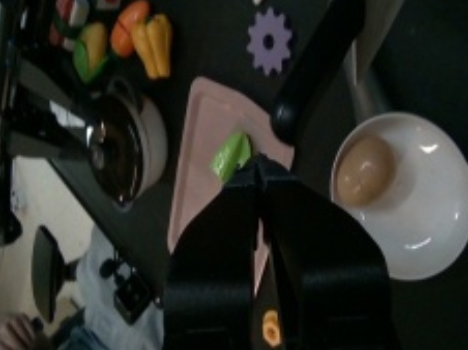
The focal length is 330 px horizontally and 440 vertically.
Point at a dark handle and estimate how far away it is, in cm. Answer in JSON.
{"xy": [344, 19], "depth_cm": 12.6}
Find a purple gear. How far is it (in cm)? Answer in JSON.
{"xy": [270, 36], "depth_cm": 34.6}
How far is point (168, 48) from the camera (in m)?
0.405
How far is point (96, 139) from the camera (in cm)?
42.4
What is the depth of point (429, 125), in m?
0.263
